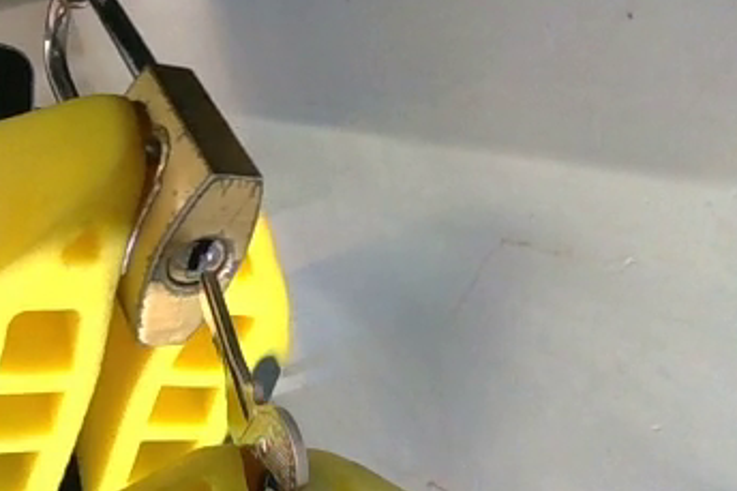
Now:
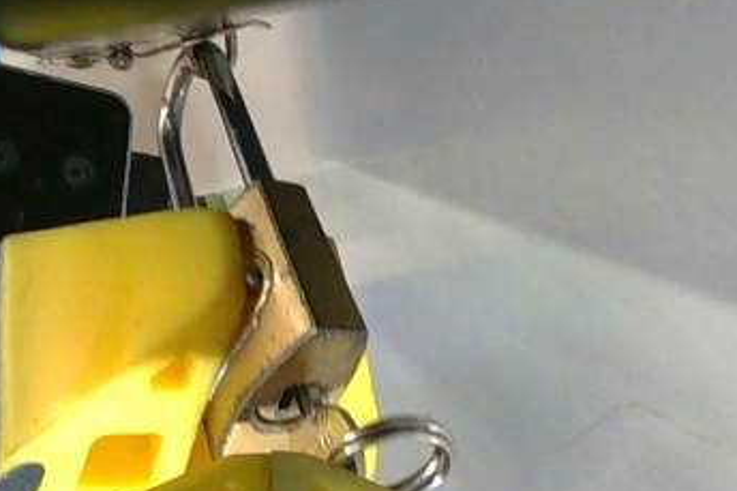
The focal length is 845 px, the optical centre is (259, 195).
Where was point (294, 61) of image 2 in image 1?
[194, 12]
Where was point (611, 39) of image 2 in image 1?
out of view
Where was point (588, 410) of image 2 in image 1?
[468, 265]
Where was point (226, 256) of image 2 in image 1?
moved
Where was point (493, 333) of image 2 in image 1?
[386, 221]
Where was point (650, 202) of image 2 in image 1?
[485, 35]
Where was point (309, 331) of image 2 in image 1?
moved
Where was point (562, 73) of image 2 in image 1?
out of view
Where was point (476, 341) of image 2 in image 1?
[374, 236]
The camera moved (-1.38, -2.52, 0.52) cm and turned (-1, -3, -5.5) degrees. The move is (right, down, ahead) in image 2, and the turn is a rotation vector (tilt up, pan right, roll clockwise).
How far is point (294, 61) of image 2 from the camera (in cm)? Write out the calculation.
In image 1: (194, 12)
Lens distortion: small
Corrected for the turn = (194, 12) rotated by (1, 3, 5.5) degrees = (257, -6)
Shift in y = -6 - 61 = -67 px
Pixels from centre = -6 - 195 = -201 px
Depth = (focal length · move down - pixels from centre · move ahead) / shift = (845 · (-2.52) - (-201) · 0.52) / (-67) = (-2129.4 - (-104.52)) / (-67) = -2024.88 / (-67) = 30.2 cm
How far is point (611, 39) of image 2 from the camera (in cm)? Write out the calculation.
In image 1: out of view, so can't triangulate
Depth by eye ≈ 12.8 cm
